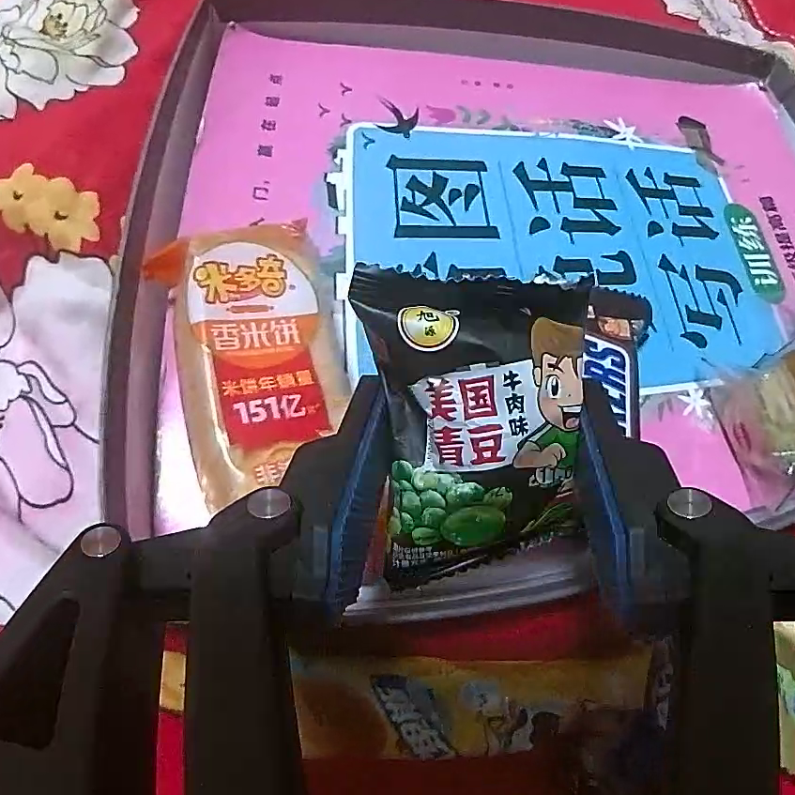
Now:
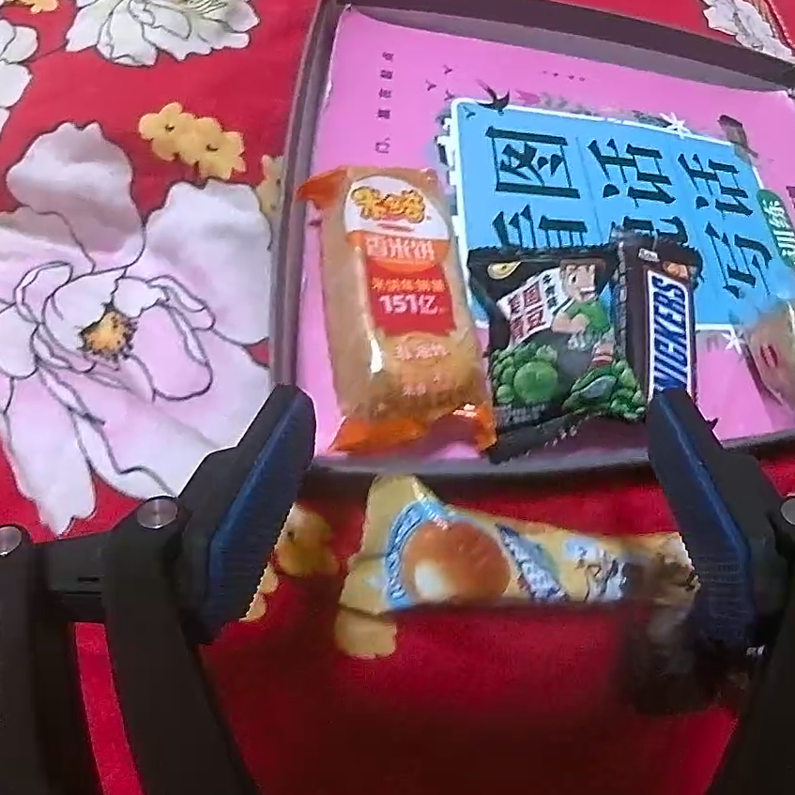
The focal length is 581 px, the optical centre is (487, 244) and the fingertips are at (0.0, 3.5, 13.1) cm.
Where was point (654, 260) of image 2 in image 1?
[589, 317]
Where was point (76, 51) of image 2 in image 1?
out of view
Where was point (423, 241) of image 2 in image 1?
[285, 320]
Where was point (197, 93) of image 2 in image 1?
[54, 148]
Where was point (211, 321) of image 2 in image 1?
[72, 416]
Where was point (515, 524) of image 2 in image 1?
[404, 667]
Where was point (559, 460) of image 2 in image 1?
[465, 586]
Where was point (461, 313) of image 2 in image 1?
[339, 405]
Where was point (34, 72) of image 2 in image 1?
out of view
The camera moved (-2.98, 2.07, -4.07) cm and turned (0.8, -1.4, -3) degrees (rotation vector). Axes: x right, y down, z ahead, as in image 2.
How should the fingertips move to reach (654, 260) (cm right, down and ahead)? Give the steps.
Match in image 1: (589, 317)
Lens distortion: small
Corrected for the turn = (589, 317) rotated by (-0.8, 1.4, 3) degrees = (600, 331)
Parallax in y = 331 − 260 = 71 px
Pixels from centre = 331 − 244 = 87 px
Depth = (focal length × move down − pixels from centre × move ahead) ÷ parallax = (581 × 2.07 − 87 × (-4.07)) ÷ 71 = (1202.67 − (-354.09)) ÷ 71 = 1556.76 ÷ 71 = 21.9 cm
Right of the camera ≈ 6.5 cm
Down from the camera ≈ 0.6 cm
From the fingertips = (right, down, depth) − fingertips = (6.5, 0.6, 21.9) − (0.0, 3.5, 13.1) = (6.5, -2.9, 8.8) cm
Between the fingers? no
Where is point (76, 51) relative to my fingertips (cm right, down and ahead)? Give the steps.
Match in image 1: out of view, so can't triangulate
Estimated depth ≈ 19.8 cm
Right of the camera ≈ -18.1 cm
Down from the camera ≈ -8.5 cm
From the fingertips = (right, down, depth) − fingertips = (-18.1, -8.5, 19.8) − (0.0, 3.5, 13.1) = (-18.1, -12.0, 6.7) cm
Between the fingers? no
